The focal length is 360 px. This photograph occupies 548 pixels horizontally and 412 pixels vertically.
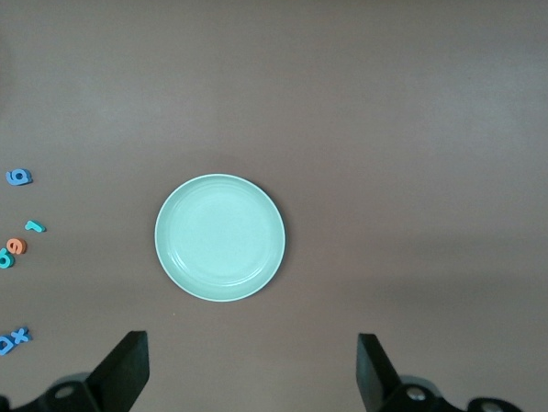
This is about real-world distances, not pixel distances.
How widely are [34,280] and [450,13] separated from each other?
77.3 centimetres

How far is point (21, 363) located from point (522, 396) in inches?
33.75

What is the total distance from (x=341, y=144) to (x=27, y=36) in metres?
0.500

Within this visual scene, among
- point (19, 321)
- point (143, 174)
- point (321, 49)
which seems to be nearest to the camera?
point (321, 49)

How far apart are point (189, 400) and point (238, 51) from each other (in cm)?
57.9

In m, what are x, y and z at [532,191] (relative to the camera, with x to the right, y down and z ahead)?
(0.399, -0.022, 0.537)

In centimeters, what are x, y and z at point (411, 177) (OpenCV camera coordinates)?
(21.2, -4.3, 54.3)

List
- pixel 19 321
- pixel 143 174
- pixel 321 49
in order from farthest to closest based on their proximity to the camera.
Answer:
1. pixel 19 321
2. pixel 143 174
3. pixel 321 49

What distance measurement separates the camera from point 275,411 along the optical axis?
1.983 feet

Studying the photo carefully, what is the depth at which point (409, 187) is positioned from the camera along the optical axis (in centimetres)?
54.4

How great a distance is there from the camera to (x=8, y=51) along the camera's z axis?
544mm

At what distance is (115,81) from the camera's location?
54.3 centimetres

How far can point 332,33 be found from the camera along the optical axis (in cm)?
52.0

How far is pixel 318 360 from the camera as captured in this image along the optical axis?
0.588m

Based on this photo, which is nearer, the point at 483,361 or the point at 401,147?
the point at 401,147

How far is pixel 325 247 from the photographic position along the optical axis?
562 mm

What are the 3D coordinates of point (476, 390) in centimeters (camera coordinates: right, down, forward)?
(34.2, 31.0, 58.2)

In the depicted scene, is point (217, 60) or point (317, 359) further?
point (317, 359)

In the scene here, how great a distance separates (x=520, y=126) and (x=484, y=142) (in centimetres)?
5.7

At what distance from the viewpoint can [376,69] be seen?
1.720 ft

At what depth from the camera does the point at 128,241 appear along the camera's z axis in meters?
0.575

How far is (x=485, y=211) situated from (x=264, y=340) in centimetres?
40.8

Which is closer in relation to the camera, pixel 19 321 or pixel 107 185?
pixel 107 185
